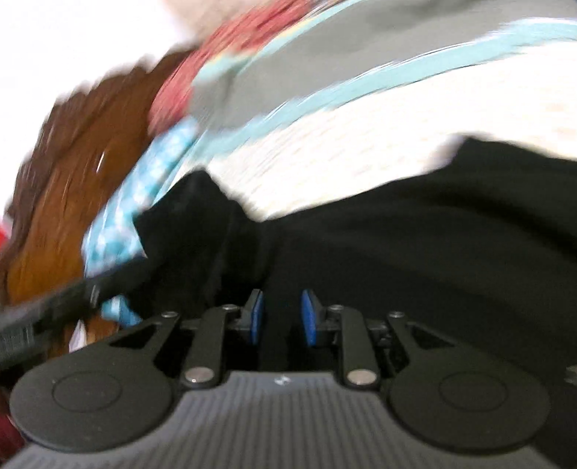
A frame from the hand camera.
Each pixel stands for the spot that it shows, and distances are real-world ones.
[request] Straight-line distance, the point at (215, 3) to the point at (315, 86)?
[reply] 109.2 cm.
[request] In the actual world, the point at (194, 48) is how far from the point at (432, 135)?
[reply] 135.6 cm.
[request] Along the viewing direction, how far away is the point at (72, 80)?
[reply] 89.5 cm.
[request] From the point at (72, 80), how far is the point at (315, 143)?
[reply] 137.9 cm.
